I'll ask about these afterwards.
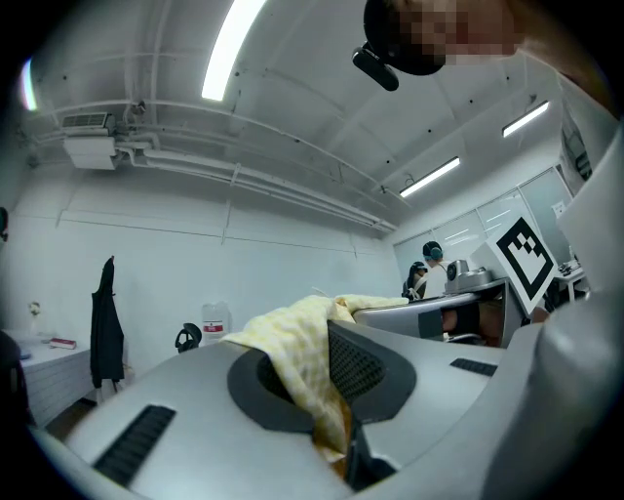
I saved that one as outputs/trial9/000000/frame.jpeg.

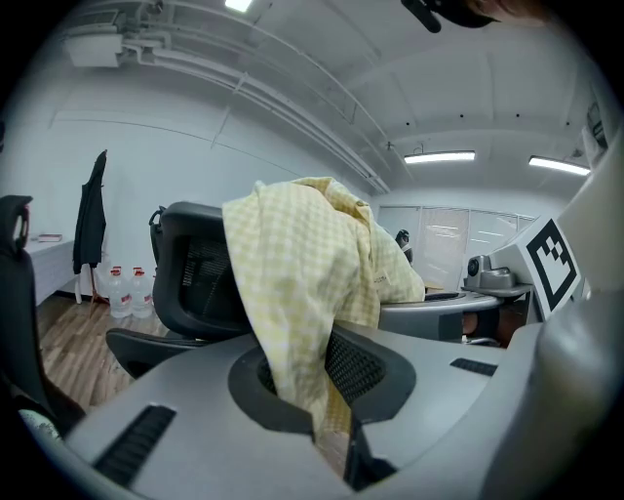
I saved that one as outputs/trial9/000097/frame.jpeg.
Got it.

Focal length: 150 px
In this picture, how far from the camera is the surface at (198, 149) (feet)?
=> 4 ft
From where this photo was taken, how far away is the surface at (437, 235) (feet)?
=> 8 ft
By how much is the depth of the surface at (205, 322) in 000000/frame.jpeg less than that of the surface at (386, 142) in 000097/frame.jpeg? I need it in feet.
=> 5 ft
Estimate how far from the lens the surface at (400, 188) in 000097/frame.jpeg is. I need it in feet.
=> 10 ft
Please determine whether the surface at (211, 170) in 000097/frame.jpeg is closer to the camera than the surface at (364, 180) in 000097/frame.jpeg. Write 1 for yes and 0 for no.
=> 1
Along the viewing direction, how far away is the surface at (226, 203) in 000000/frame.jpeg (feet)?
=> 6 ft
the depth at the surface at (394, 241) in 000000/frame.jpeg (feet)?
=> 11 ft
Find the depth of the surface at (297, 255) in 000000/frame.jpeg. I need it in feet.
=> 7 ft
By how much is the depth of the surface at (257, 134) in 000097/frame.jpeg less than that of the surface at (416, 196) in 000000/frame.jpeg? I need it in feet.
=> 4 ft
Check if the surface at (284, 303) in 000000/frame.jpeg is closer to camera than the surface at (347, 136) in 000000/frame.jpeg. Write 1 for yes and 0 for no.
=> 1
